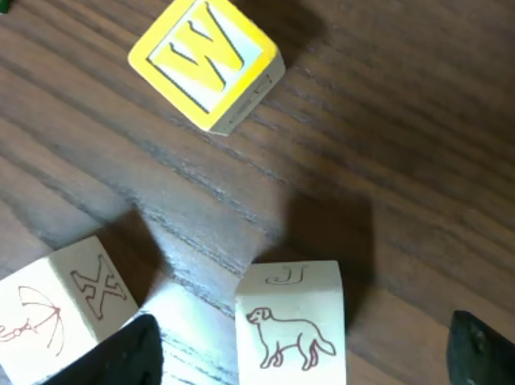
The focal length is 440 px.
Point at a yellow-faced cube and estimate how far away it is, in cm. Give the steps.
Location: (206, 57)
Opposite edges: (170, 102), (246, 17)
Span in the image = sqrt((246 - 170)^2 + (102 - 17)^2) = 114 px
Actual span ≈ 3.0 cm
Depth = focal length * actual span / span in the image = 440 * 3.0 / 114 = 11.6 cm
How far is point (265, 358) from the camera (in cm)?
12.0
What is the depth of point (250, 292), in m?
0.121
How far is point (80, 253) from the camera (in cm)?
13.6
